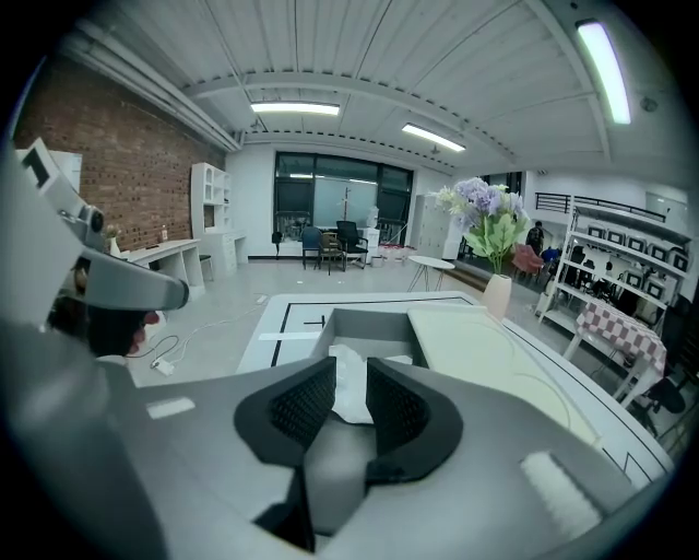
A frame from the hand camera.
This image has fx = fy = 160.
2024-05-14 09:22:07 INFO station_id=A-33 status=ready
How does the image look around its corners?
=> Dark, with fisheye vignetting
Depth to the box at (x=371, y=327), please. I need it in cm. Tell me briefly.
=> Looks like 26 cm.
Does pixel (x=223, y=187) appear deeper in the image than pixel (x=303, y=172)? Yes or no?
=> No.
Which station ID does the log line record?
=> The log line records station ID A-33.
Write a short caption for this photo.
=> A robot gripper reaches over a table in a bright room with a brick wall and large windows.
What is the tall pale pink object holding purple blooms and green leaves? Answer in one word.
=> Vase
